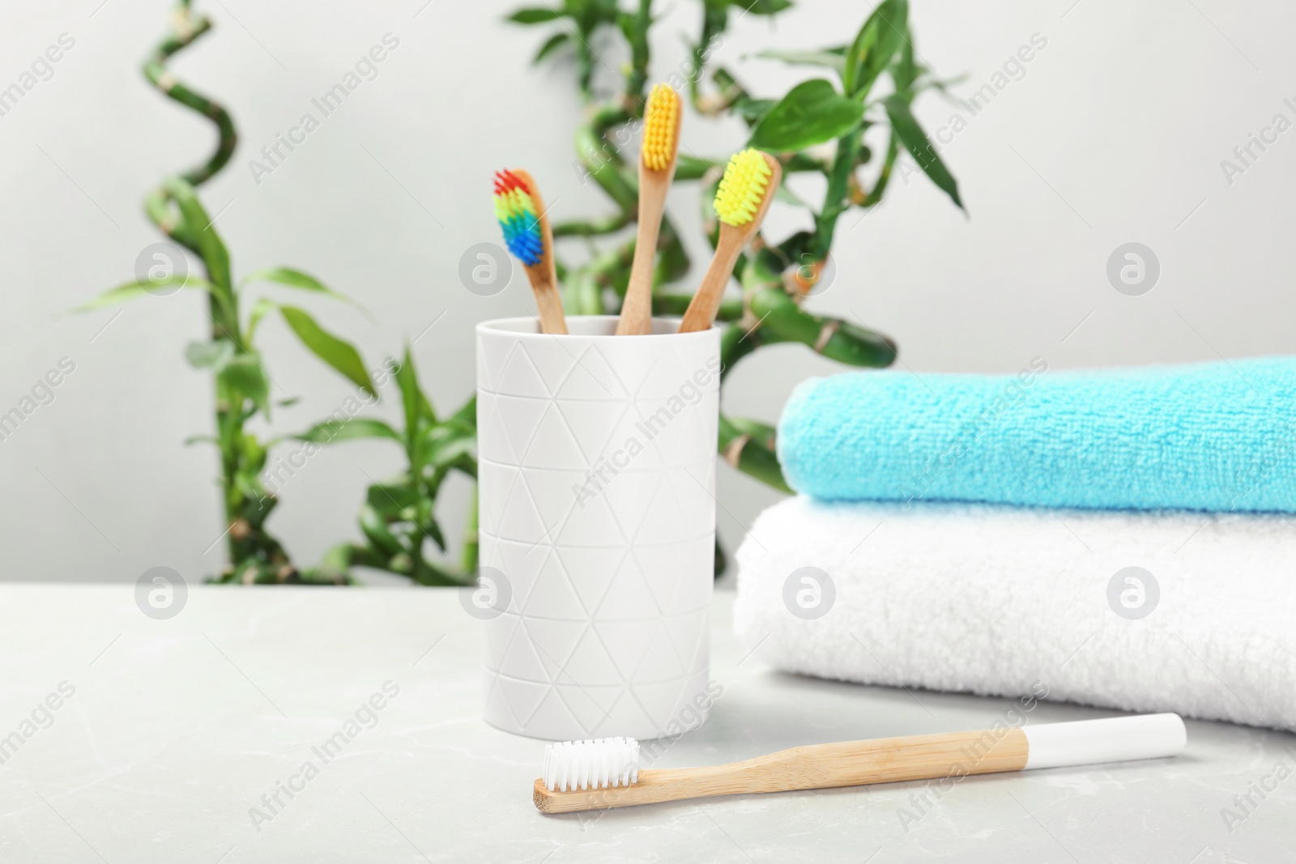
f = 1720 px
### how about the green bamboo leaf near (142, 291), is it farther than 20 inches from the camera
[1] Yes
[2] No
1

### does the camera sit more than 8 inches from the white bristle near (591, 764)
[1] No
[2] Yes
2

### Along the viewing direction, how far away is the bamboo toothbrush near (849, 760)?
[1] 18.4 inches
[2] 9.2 inches
1

### i need the depth for the white ceramic toothbrush holder
[1] 19.0 inches
[2] 2.5 inches
[3] 5.0 inches
[4] 9.7 inches
1

### What's the straight distance from the bamboo toothbrush near (849, 760) over to the white bristle near (591, 764)?
[1] 2.8 inches
[2] 0.9 inches
[3] 1.6 inches
[4] 0.5 inches
1

### Let me know how far beyond the spot at (654, 717) the spot at (203, 509) sits along the viewing direction.
[1] 15.4 inches
[2] 26.8 inches
1

### Estimate how far from the lens the spot at (658, 356) is.
[1] 40.9 inches
[2] 19.0 inches
2

### Check whether the distance from the camera to the spot at (556, 112) is below 69 inches.
[1] No
[2] Yes
2

